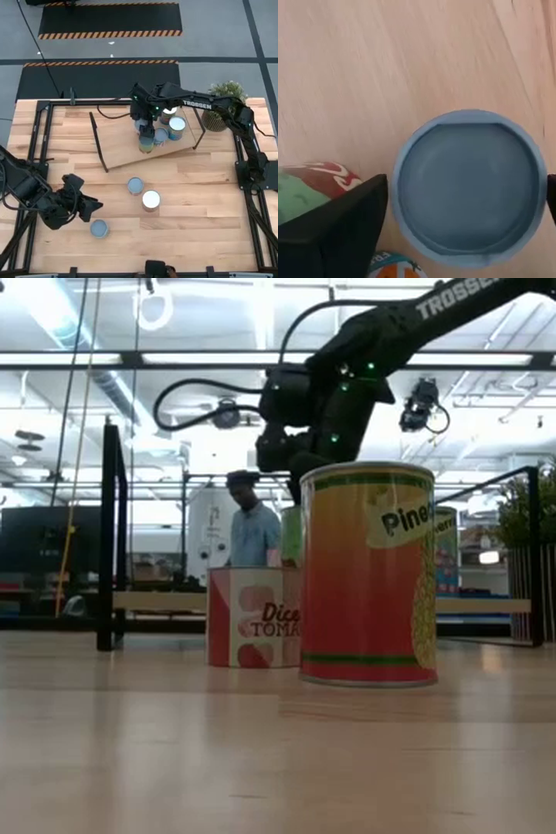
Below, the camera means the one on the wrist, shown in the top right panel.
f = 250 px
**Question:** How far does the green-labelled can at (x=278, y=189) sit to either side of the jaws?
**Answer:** Left 2.8 inches

